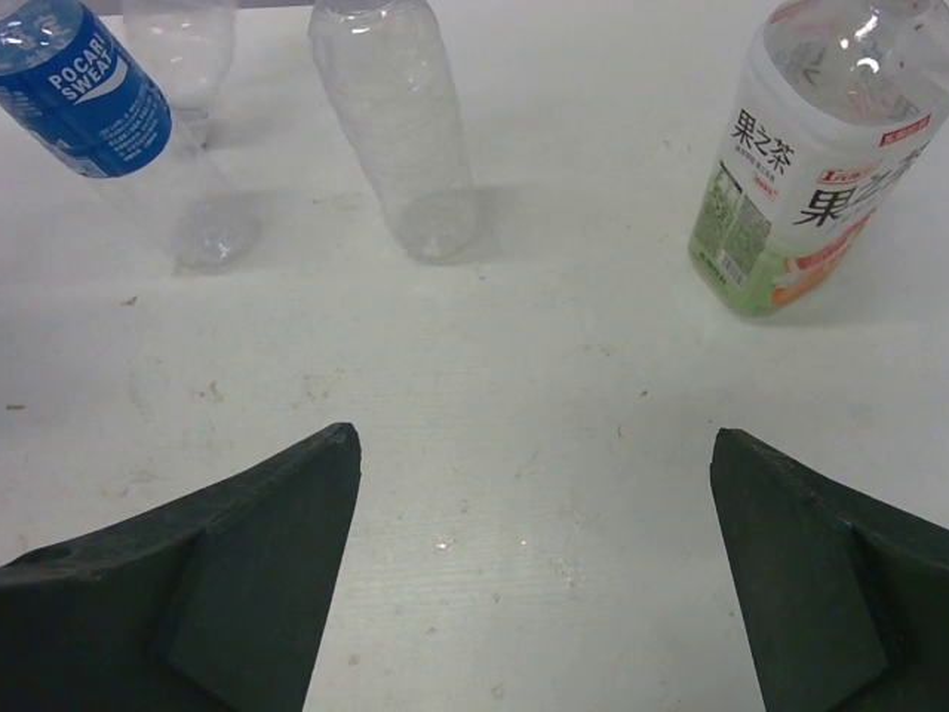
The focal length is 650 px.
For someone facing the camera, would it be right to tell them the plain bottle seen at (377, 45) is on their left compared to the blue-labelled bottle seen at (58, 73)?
yes
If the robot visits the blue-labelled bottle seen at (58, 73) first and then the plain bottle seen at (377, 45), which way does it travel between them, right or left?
right
